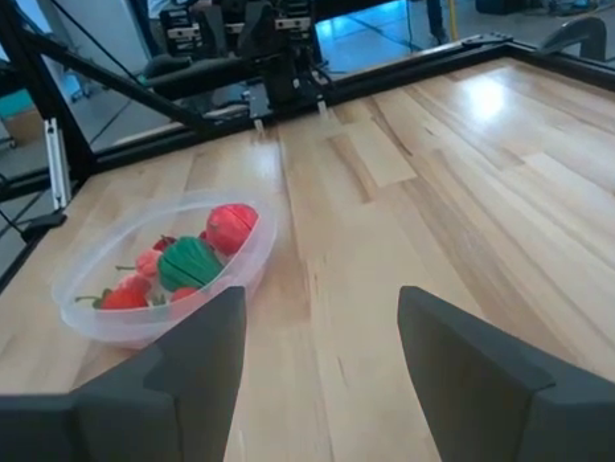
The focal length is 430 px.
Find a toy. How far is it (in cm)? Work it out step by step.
Pixel: (230, 223)
Edge pixels: (214, 247), (243, 204)
Size in pixels = √((243 - 214)² + (247 - 204)²) = 52 px
Actual size ≈ 4.5 cm
Depth = focal length · actual size / size in pixels = 430 · 4.5 / 52 = 37.2 cm
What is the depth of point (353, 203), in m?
0.429
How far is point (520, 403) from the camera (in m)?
0.061
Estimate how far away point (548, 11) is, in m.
4.110
